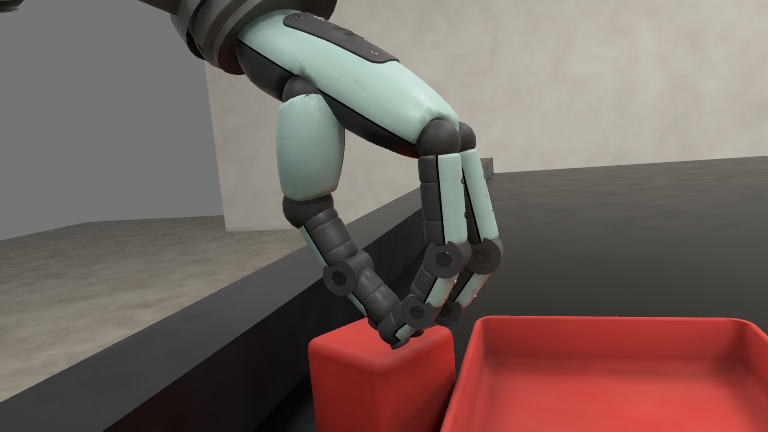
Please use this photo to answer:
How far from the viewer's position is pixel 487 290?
467 mm

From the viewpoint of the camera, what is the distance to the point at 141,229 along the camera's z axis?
7.212m

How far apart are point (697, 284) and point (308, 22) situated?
39.1cm

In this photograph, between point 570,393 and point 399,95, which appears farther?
point 570,393

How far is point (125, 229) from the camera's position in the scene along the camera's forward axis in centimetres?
735.7

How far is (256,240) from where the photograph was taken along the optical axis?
5547mm

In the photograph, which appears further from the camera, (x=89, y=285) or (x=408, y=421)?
(x=89, y=285)

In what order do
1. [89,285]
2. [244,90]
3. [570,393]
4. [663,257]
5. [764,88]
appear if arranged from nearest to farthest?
[570,393]
[663,257]
[89,285]
[764,88]
[244,90]

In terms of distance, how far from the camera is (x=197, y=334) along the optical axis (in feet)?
0.869

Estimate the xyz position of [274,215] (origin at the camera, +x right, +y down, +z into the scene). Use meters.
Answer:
(-1.247, -0.006, 6.147)

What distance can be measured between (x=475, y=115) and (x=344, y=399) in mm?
5329

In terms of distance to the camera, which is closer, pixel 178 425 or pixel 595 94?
pixel 178 425

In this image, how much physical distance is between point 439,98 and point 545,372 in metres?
0.183

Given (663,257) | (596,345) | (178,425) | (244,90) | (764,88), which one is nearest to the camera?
(178,425)

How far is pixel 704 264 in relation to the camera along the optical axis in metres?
0.489

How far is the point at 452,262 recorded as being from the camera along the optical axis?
175 mm

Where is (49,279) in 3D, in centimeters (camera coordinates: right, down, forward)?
(-278.4, 52.9, 449.4)

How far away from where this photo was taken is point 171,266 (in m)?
4.597

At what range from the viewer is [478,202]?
0.614 ft

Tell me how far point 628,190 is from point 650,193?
67 mm

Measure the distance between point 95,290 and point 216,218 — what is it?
3799 mm

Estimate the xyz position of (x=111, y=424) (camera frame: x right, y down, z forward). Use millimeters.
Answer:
(-91, 70, 181)

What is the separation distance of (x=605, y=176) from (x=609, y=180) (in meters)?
0.101
